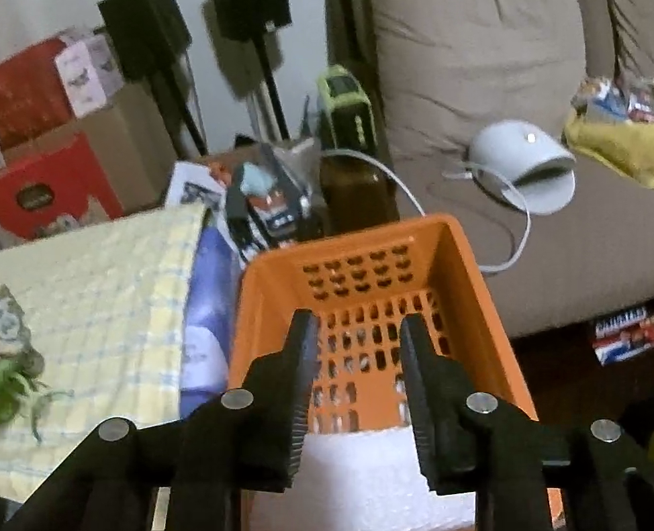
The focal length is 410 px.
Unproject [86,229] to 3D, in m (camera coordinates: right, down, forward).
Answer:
(-0.364, -0.044, 0.549)

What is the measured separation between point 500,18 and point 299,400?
3.109 feet

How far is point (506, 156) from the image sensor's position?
633 mm

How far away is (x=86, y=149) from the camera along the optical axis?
77.1cm

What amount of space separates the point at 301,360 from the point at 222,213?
2.545 ft

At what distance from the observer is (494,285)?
1.860ft

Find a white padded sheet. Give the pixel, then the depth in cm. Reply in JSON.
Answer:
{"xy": [361, 489], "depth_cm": 29.0}

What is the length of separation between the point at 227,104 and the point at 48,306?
3.031ft

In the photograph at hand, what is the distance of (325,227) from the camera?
67.0 centimetres

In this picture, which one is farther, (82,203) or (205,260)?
(82,203)

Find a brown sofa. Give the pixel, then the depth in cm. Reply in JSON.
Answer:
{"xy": [602, 231], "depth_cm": 58.2}

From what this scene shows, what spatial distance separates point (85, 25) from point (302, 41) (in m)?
0.678

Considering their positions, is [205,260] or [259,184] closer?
[205,260]

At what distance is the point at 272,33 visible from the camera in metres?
1.040

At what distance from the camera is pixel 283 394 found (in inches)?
3.47

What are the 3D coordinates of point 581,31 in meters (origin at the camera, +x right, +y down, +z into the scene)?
(0.624, -0.559, 0.751)

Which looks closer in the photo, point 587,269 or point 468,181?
point 587,269

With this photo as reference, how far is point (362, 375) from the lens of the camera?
1.350 ft

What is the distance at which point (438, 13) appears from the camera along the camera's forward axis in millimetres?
742
